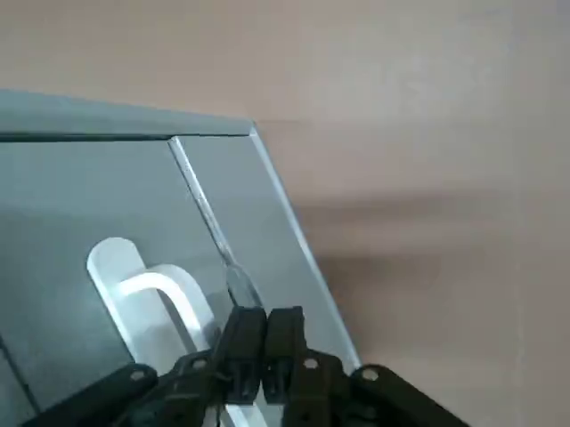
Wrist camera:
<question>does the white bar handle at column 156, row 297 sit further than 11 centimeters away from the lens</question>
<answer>Yep.</answer>
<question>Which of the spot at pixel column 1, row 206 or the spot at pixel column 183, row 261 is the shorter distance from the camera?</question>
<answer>The spot at pixel column 1, row 206 is closer to the camera.</answer>
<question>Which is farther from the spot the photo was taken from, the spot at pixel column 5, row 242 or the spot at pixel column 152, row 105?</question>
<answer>It would be the spot at pixel column 152, row 105.</answer>
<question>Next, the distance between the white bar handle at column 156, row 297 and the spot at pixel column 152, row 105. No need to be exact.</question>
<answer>Roughly 32 centimeters in a straight line.</answer>
